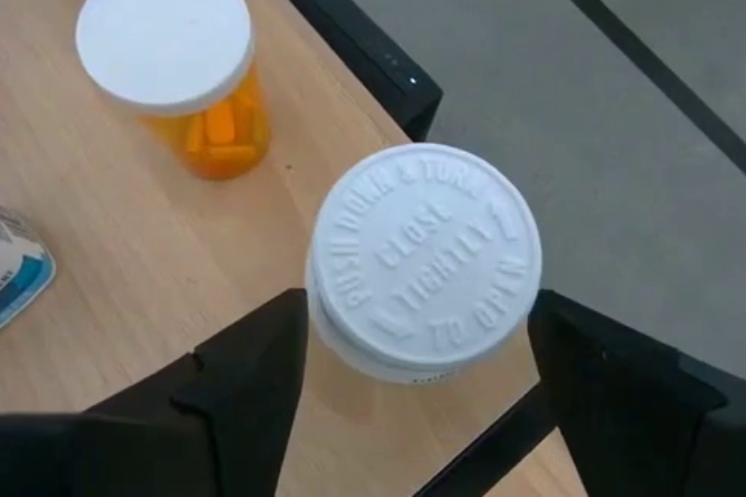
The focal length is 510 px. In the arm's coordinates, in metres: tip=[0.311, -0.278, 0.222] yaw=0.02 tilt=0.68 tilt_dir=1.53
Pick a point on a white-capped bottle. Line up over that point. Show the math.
White-capped bottle: at (423, 256)
Where the gripper would land: (427, 308)
Gap right in the picture: about -0.003 m
Gap up in the picture: about 0.007 m
Picture right, in the arm's axes = (cos(yaw), sin(yaw)) = (cos(0.02), sin(0.02)) = (1.000, 0.020)
Picture up, in the arm's axes = (-sin(yaw), cos(yaw)) = (-0.020, 1.000)
Move = gap right * picture right + gap up * picture up = -0.003 * (1.000, 0.020) + 0.007 * (-0.020, 1.000) = (-0.003, 0.007) m
Target = tip + move = (0.311, -0.278) + (-0.003, 0.007) = (0.308, -0.271) m
Distance to move = sqrt((-0.003)^2 + 0.007^2) = 0.008 m
Already lined up (within 0.02 m)? 0.008 < 0.02, so yes
